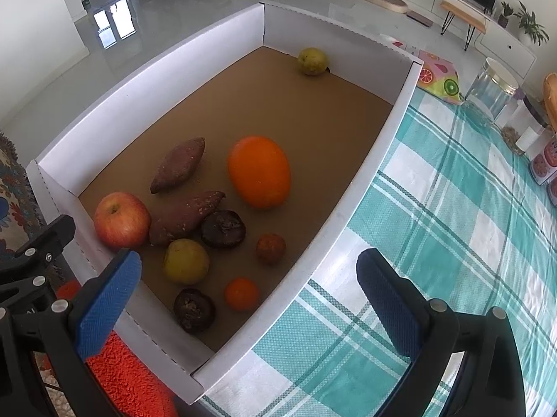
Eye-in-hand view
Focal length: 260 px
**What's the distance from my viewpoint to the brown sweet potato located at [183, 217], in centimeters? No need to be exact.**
26 centimeters.

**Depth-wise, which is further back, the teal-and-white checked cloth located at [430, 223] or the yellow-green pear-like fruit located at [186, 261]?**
The teal-and-white checked cloth.

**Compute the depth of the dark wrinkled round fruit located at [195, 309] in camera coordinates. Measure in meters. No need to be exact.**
0.22 meters.

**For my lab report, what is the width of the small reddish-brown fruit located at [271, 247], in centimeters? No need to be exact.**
3 centimeters.

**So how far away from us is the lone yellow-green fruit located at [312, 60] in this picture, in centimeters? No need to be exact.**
38 centimeters.

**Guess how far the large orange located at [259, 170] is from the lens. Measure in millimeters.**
259 millimeters.

